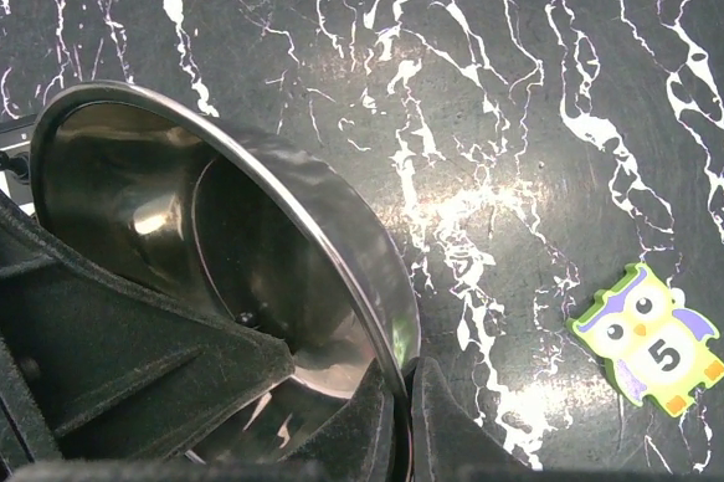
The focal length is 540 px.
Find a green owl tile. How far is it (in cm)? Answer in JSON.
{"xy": [638, 327], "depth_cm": 26.4}
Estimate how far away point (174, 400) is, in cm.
15.6
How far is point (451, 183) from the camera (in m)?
0.287
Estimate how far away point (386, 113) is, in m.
0.289
